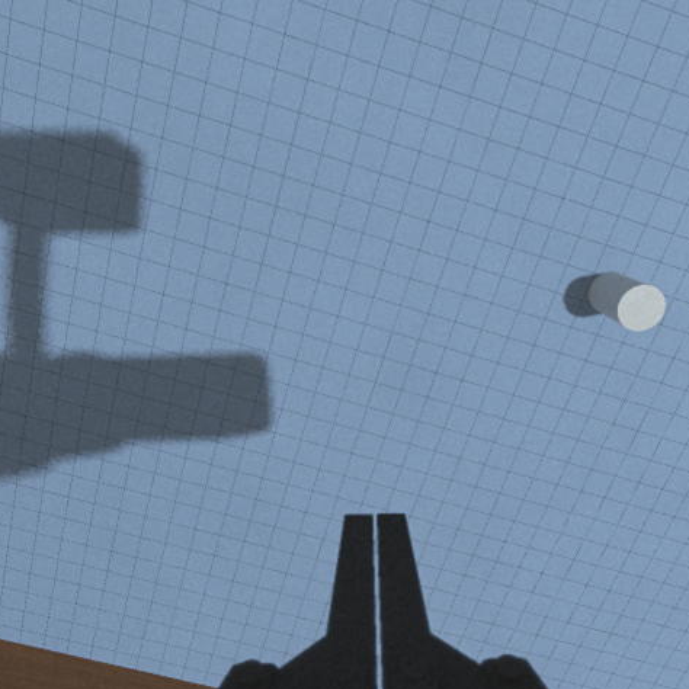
lateral correction for the cap ... Right.
shift to point the fingers at the point at column 510, row 592 ... Right by 77 millimeters; down by 132 millimeters.
end effector advance needed to reach the cap ... 106 millimeters.
